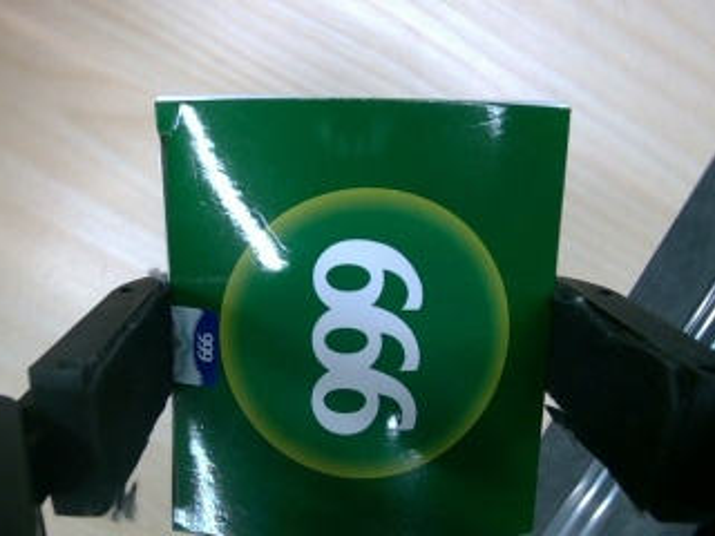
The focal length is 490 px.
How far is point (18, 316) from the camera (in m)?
0.248
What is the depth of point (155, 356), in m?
0.084
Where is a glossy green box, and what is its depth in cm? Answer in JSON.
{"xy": [363, 211], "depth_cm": 8.7}
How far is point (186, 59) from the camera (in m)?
0.235
